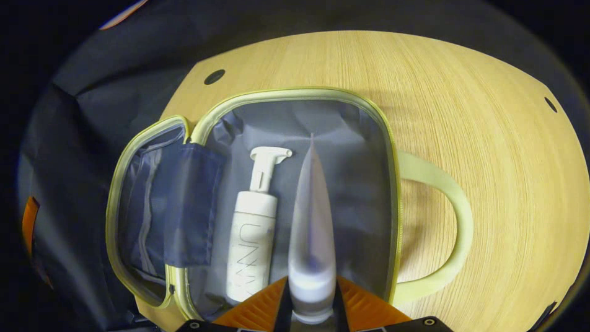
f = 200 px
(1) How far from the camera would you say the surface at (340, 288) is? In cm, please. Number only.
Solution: 10.4
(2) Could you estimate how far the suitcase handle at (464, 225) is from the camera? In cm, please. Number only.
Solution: 10.9
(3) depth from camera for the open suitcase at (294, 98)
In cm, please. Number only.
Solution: 20.6
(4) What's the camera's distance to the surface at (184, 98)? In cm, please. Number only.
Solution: 39.8
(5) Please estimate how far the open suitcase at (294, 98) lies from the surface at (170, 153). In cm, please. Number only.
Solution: 20.8
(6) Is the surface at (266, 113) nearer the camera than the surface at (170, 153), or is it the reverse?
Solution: surface at (266, 113)
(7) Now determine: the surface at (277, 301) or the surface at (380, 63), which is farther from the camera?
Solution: surface at (380, 63)
